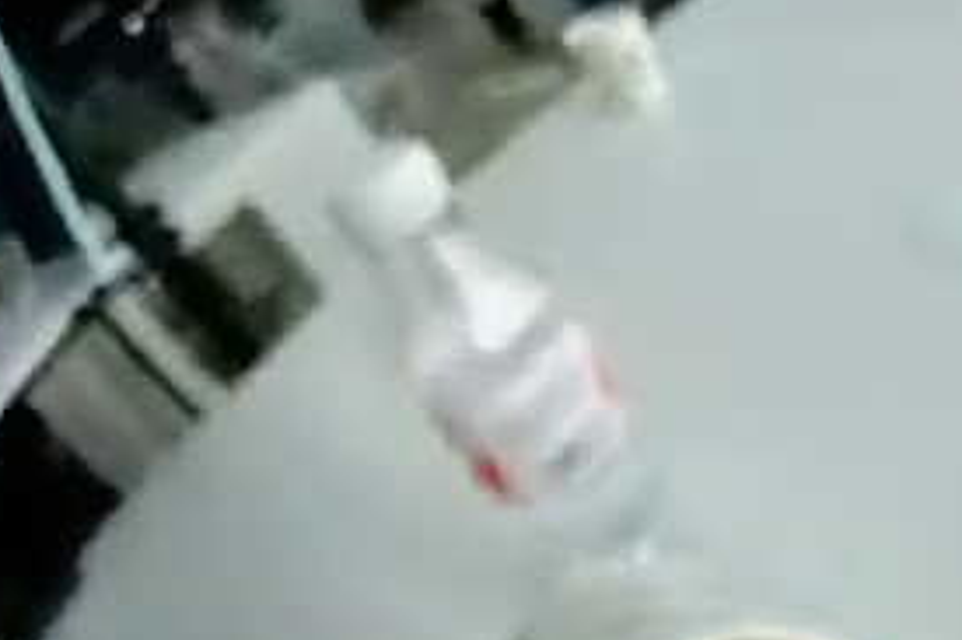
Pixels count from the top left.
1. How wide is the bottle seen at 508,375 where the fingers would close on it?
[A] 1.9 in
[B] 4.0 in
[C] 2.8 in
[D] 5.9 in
[A] 1.9 in
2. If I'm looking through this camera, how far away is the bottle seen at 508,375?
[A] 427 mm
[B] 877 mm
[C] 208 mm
[C] 208 mm
